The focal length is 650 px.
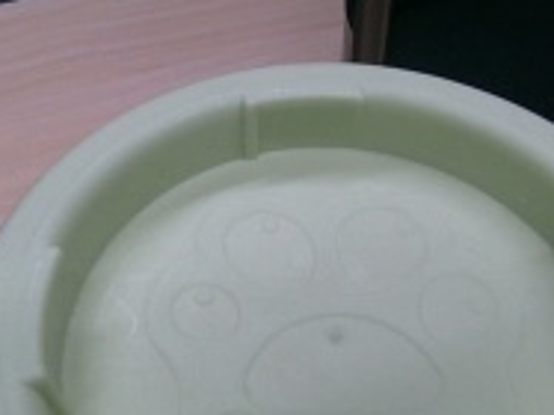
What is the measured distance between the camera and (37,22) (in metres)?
0.392

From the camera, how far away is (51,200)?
76mm

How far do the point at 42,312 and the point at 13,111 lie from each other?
28.9 cm

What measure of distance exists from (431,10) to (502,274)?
1.092 ft

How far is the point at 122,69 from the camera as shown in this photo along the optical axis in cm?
35.2

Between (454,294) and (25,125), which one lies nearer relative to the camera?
(454,294)

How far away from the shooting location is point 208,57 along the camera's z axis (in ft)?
1.171

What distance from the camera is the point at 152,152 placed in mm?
84

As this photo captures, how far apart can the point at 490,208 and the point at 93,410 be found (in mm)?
56

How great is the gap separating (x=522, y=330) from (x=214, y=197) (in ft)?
0.138

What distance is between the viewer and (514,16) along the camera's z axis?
375mm

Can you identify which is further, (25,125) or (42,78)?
(42,78)

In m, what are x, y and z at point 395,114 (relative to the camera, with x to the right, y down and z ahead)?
(0.016, -0.013, 0.089)

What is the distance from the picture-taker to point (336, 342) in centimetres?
7.5

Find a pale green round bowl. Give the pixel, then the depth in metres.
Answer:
(345,360), 0.073 metres

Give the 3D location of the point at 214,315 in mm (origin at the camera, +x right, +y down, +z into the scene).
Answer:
(-7, 13, 77)

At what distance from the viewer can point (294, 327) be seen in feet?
0.249
